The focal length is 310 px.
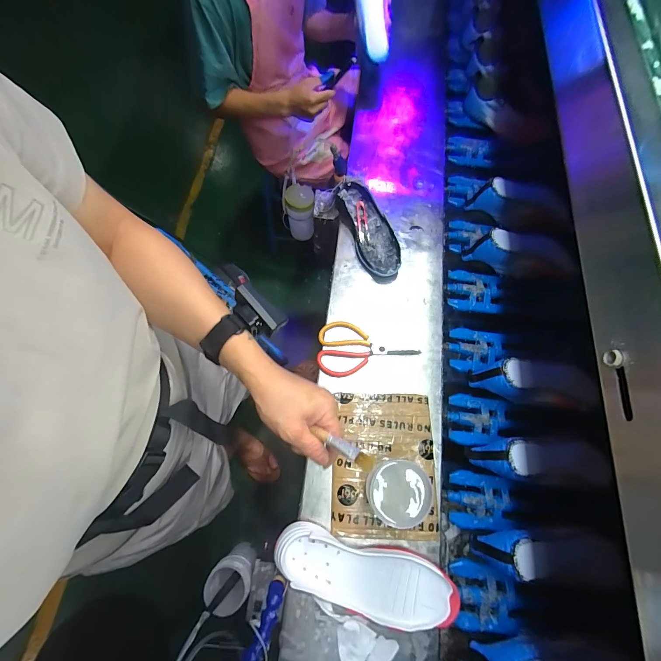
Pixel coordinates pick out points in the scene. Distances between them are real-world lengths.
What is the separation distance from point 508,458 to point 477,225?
1.800ft

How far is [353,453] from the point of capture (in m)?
0.333

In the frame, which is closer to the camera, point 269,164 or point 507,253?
point 507,253

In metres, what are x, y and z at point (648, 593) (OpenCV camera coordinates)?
(0.489, 0.404, 0.484)

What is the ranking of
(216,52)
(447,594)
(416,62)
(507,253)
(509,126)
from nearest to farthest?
(447,594)
(507,253)
(216,52)
(509,126)
(416,62)

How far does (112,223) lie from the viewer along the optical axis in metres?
0.329

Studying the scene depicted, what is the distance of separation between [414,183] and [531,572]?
805 millimetres

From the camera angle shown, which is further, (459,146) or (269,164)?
(269,164)

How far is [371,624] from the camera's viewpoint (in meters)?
0.479

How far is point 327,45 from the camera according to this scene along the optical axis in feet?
3.186

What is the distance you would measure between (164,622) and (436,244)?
1.550 m

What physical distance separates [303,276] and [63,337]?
148.4 centimetres

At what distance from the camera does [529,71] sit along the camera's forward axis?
80.2 centimetres

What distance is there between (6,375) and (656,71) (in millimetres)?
627

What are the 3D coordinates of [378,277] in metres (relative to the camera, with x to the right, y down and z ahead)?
(0.105, -0.114, 0.681)

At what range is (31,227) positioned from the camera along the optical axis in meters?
0.207

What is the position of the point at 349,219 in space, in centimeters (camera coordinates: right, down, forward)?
(4.3, -25.7, 72.8)

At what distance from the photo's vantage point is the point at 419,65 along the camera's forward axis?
96.6 centimetres

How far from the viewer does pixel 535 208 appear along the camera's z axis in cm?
70.8

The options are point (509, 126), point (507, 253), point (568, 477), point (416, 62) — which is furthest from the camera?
point (416, 62)

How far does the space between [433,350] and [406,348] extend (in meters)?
0.056

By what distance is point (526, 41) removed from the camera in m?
0.793

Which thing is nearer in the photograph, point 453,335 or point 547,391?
point 547,391
